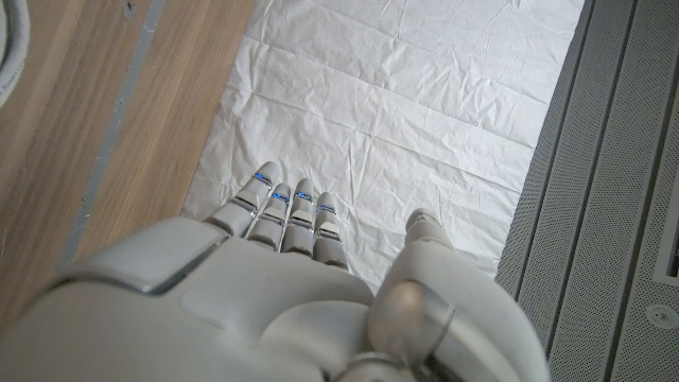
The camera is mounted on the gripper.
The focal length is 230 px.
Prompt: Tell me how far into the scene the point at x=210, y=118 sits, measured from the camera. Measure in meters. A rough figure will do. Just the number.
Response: 0.49

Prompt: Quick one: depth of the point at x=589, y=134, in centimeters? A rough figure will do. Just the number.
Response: 120

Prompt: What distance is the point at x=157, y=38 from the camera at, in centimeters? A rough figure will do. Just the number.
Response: 28

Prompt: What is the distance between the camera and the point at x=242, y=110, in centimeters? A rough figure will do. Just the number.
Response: 52

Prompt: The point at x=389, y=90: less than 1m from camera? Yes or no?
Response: Yes.

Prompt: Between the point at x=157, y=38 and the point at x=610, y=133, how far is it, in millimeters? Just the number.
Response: 1756

